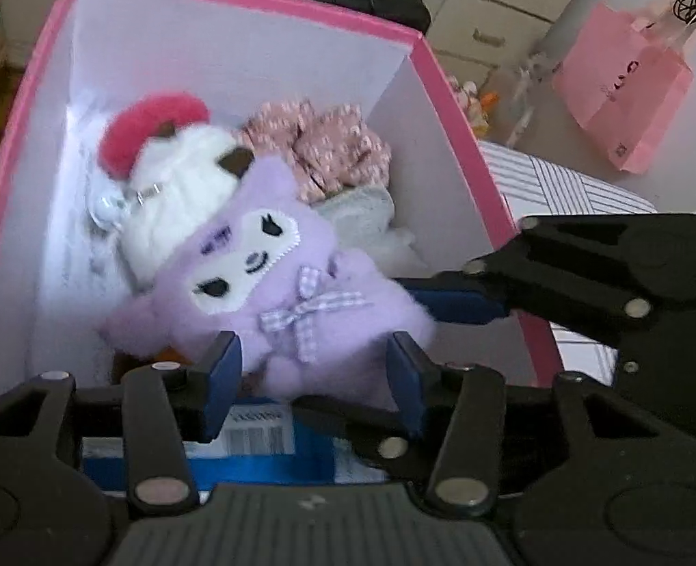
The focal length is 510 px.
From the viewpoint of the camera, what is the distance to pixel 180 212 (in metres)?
0.199

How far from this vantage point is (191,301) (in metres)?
0.163

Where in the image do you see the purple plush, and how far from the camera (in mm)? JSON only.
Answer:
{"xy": [276, 281], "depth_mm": 167}

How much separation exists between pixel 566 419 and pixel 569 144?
117.0 centimetres

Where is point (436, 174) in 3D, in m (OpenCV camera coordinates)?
(0.046, -0.055, 0.257)

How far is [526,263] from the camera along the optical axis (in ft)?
0.531

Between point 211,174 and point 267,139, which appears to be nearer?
point 211,174

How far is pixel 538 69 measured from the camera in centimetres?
114.8

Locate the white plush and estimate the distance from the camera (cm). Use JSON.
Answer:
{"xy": [174, 185], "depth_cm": 20.0}

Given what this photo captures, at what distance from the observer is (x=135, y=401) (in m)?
0.083

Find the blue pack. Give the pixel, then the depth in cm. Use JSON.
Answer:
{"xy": [235, 449], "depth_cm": 19.1}

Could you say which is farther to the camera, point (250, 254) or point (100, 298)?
point (100, 298)

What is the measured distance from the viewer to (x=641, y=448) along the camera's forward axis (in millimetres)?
65

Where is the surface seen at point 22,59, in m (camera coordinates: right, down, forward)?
(-0.780, -0.520, 0.958)

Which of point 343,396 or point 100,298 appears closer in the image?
point 343,396

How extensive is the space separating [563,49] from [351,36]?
1089 mm

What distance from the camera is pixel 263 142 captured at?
0.270 metres

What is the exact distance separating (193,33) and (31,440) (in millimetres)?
237

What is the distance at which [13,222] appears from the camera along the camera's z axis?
146mm

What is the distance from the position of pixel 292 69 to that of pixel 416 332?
0.594ft
